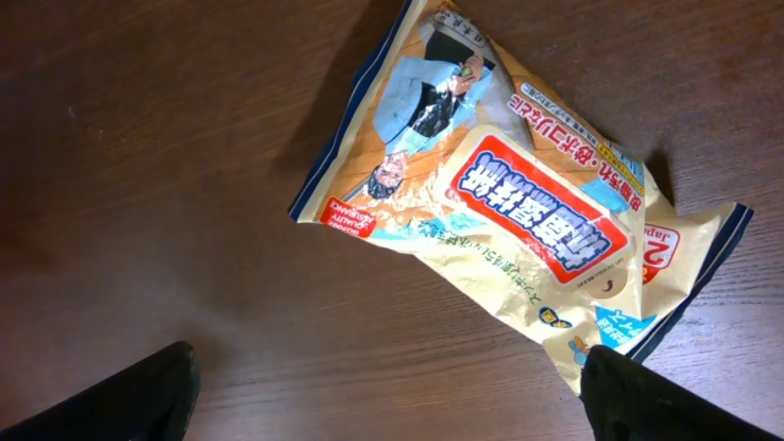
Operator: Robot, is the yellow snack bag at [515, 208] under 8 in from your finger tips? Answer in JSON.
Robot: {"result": true}
